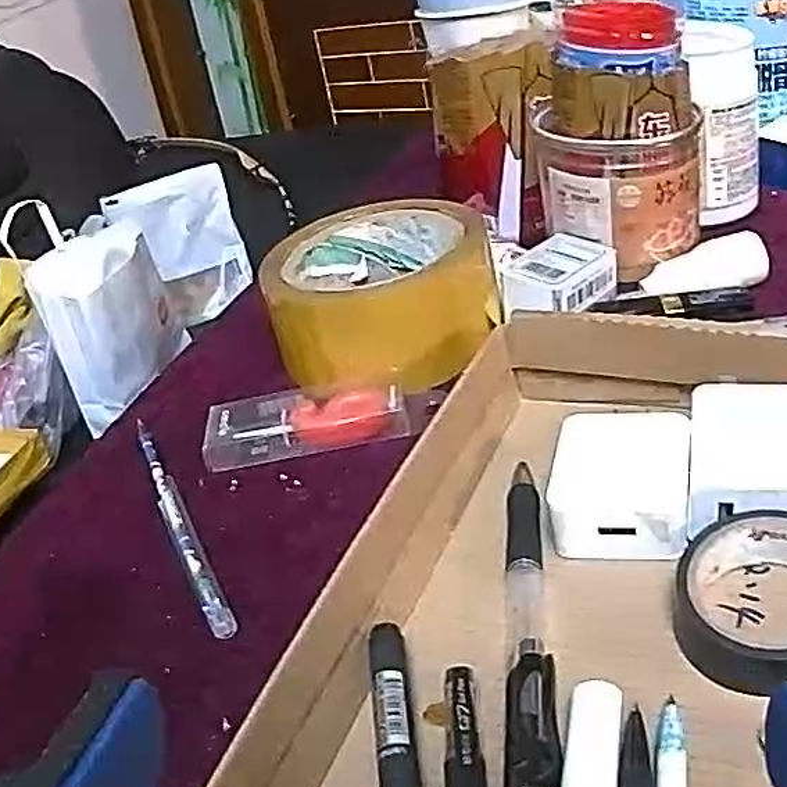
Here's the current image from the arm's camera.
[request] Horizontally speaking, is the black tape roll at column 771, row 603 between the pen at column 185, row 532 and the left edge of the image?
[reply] No.
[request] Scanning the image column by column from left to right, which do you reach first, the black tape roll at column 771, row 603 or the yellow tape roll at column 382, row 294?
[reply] The yellow tape roll.
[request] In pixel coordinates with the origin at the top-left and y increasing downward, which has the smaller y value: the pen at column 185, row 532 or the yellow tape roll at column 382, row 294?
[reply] The yellow tape roll.
